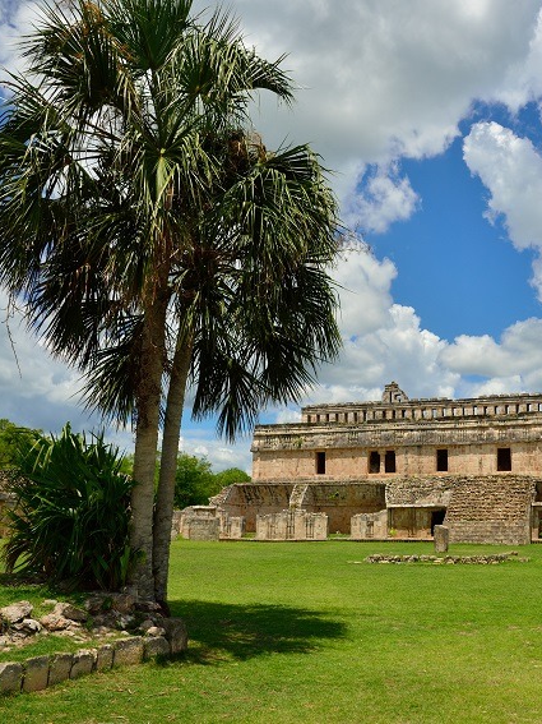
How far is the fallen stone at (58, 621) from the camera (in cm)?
591.4
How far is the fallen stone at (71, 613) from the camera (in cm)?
610.7
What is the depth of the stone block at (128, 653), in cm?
604.7
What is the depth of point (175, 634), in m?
6.68
